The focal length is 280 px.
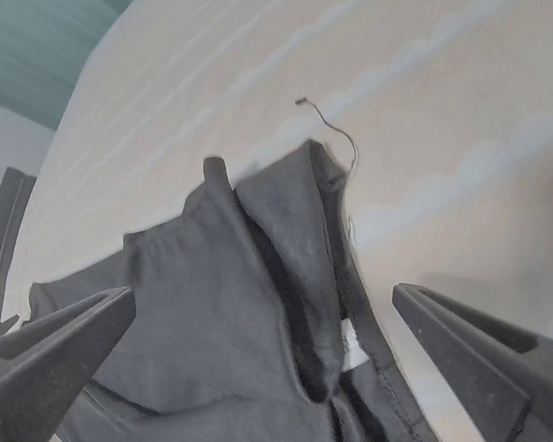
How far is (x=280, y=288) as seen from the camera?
0.14 m

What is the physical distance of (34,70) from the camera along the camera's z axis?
145.6 cm

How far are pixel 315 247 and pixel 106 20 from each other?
6.351 feet

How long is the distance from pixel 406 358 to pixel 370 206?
0.232ft

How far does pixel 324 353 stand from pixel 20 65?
257.9cm

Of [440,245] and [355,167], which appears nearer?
[440,245]

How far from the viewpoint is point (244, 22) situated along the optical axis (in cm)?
24.5

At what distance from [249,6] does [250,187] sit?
9.23 inches

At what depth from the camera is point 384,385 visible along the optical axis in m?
0.11

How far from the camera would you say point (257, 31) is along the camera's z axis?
0.23 m

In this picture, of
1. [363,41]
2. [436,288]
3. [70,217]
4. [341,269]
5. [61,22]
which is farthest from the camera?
[61,22]

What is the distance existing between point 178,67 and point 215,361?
339mm

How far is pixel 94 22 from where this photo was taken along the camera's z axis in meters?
1.23

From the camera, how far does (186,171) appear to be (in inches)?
9.28

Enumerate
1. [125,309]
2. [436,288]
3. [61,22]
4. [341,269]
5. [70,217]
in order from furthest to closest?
[61,22] → [70,217] → [341,269] → [436,288] → [125,309]

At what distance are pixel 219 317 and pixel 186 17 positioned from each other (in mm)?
460

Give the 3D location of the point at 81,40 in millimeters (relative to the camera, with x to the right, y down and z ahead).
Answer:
(-1298, -1124, 1328)

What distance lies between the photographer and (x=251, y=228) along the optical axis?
0.16 m

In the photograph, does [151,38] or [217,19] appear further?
[151,38]

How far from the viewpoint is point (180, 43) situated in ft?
1.13

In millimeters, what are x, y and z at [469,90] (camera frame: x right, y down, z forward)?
(98, -59, 113)

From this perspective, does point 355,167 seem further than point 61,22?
No

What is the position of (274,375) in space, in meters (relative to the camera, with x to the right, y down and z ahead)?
(0.000, 0.074, 0.129)
